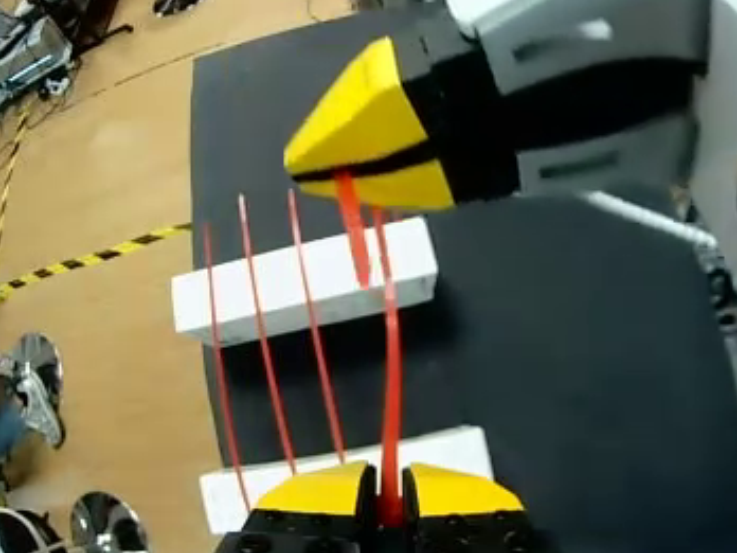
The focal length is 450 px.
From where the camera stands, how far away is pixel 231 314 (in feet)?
1.45

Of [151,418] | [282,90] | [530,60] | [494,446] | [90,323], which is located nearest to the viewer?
[530,60]

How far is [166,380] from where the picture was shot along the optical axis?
133.2cm

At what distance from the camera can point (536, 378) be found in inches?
19.57

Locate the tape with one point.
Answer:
[392, 363]

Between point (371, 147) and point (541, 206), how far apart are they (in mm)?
502

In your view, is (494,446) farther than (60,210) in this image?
No

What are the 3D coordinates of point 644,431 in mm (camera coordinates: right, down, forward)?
(341, 195, 459)

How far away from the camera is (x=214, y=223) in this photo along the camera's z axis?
0.60 m

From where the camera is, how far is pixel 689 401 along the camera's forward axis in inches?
18.13

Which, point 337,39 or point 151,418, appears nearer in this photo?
point 337,39

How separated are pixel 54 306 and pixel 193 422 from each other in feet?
2.61

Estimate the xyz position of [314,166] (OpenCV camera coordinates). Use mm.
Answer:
(-16, -32, 129)

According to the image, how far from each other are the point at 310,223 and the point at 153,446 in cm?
112.1

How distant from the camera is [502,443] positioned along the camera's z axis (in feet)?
1.57

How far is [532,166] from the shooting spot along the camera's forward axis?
122mm

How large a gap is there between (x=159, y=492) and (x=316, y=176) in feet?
4.84

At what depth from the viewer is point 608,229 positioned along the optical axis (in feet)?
1.78
